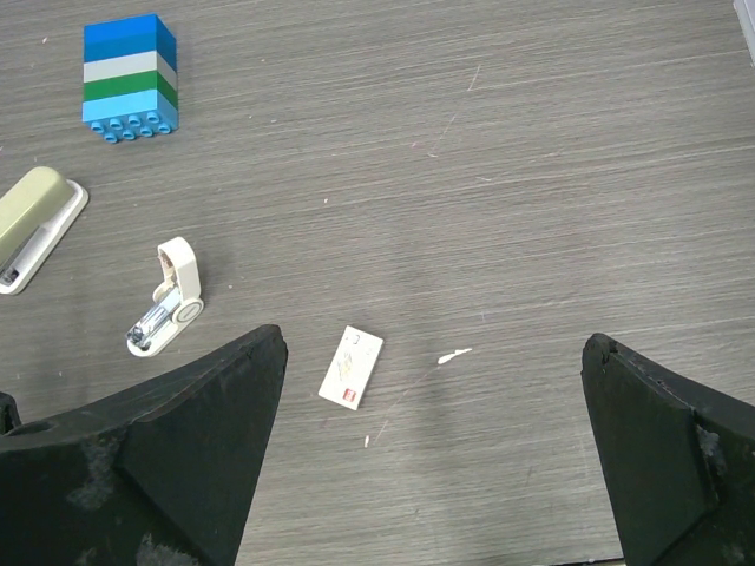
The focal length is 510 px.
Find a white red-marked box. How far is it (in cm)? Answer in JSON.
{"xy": [352, 367], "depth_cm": 37.0}
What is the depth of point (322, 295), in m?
0.402
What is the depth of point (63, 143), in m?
0.446
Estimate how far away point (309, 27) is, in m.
0.460
